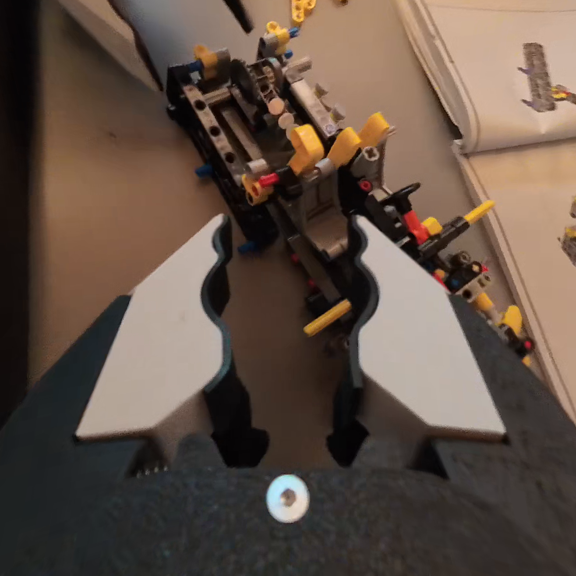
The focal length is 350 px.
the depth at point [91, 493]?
The camera is 2.3 inches from point [91, 493].

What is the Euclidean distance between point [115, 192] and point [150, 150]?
They're about 1.2 inches apart.

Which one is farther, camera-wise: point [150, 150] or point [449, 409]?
My answer is point [150, 150].

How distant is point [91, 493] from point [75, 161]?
6.9 inches

